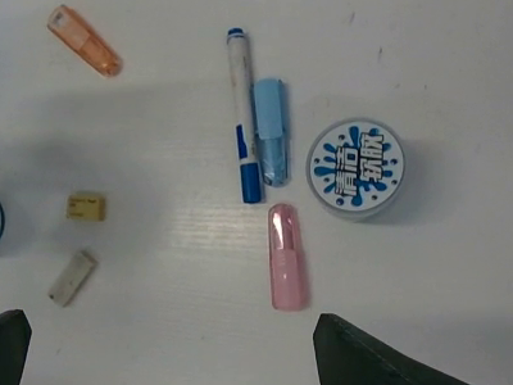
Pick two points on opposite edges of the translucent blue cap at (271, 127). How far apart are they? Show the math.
True span ≈ 8.6 cm
Edges: (267, 78), (277, 185)
Span in pixels = √((277 - 267)² + (185 - 78)²) = 107 px
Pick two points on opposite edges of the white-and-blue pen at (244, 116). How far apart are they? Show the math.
True span ≈ 14.5 cm
Edges: (235, 28), (253, 203)
Span in pixels = √((253 - 235)² + (203 - 28)²) = 176 px
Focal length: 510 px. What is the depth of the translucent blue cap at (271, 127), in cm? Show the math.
Depth = focal length × true span / span in pixels = 510 × 8.6 / 107 = 41.0 cm
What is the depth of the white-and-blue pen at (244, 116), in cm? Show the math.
Depth = focal length × true span / span in pixels = 510 × 14.5 / 176 = 42.0 cm
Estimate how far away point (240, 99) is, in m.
0.41
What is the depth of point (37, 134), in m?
0.49
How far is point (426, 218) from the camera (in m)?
0.37
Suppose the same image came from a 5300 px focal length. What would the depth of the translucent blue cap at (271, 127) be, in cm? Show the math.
Depth = focal length × true span / span in pixels = 5300 × 8.6 / 107 = 426.0 cm
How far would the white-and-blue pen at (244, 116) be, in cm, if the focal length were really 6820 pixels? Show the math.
Depth = focal length × true span / span in pixels = 6820 × 14.5 / 176 = 561.9 cm
